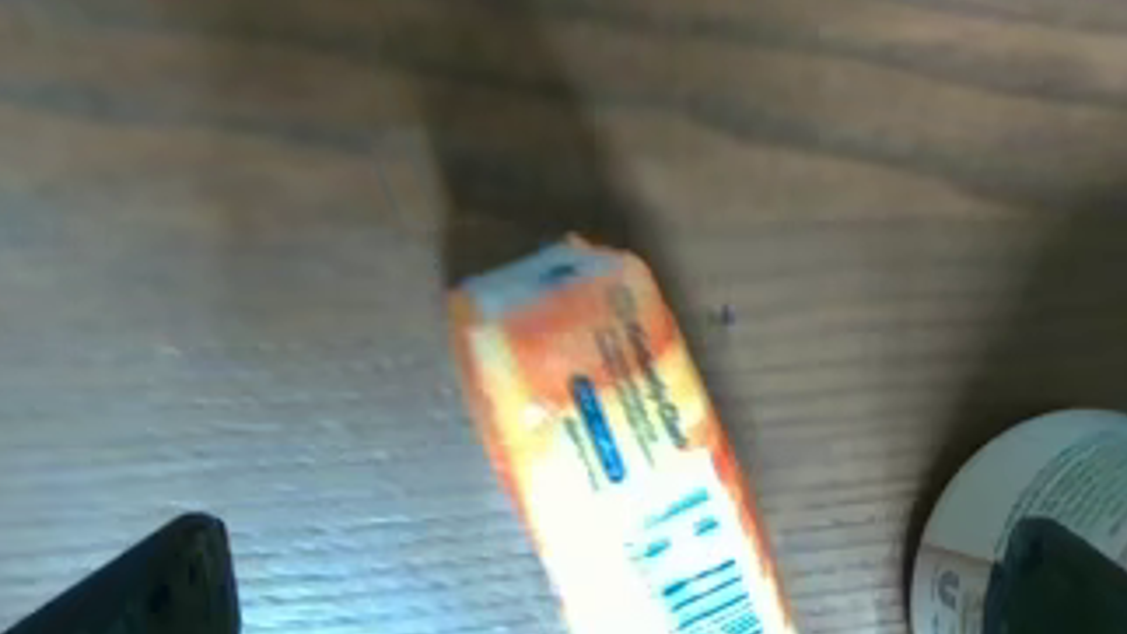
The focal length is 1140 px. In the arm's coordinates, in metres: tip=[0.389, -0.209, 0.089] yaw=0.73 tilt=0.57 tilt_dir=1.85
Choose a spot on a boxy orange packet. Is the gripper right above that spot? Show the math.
Boxy orange packet: pixel (589, 404)
Where the gripper would land: (442, 410)
Gap right in the image ~ 0.010 m
Gap up in the image ~ 0.008 m
Image right, in the arm's axes = (cos(yaw), sin(yaw)) = (cos(0.73), sin(0.73)) = (0.745, 0.667)
Image up, in the arm's axes = (-sin(yaw), cos(yaw)) = (-0.667, 0.745)
Move = gap right * image right + gap up * image up = 0.010 * (0.745, 0.667) + 0.008 * (-0.667, 0.745) = (0.002, 0.013) m
Target = tip + move = (0.389, -0.209) + (0.002, 0.013) = (0.391, -0.196) m
Length of the move = sqrt(0.002**2 + 0.013**2) = 0.013 m
Lined up (within 0.02 m)? 0.013 < 0.02, so yes
